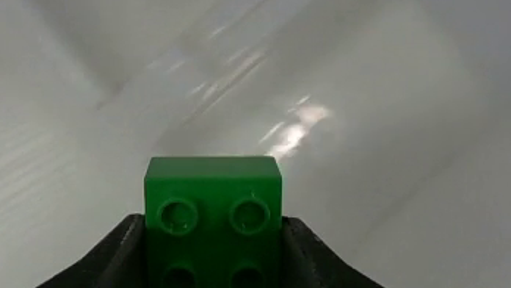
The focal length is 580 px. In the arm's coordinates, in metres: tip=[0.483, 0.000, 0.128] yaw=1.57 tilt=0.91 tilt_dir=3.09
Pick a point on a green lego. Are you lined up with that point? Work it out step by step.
Green lego: pixel (212, 206)
Spot straight below the gripper: (212, 230)
Gap right in the image ~ -0.001 m
Gap up in the image ~ 0.006 m
Image right, in the arm's axes = (cos(yaw), sin(yaw)) = (cos(1.57), sin(1.57)) = (0.001, 1.000)
Image up, in the arm's axes = (-sin(yaw), cos(yaw)) = (-1.000, 0.001)
Move = gap right * image right + gap up * image up = -0.001 * (0.001, 1.000) + 0.006 * (-1.000, 0.001) = (-0.006, -0.001) m
Target = tip + move = (0.483, 0.000) + (-0.006, -0.001) = (0.477, -0.001) m
Distance to move = sqrt((-0.006)**2 + (-0.001)**2) = 0.006 m
Lined up (within 0.02 m)? 0.006 < 0.02, so yes
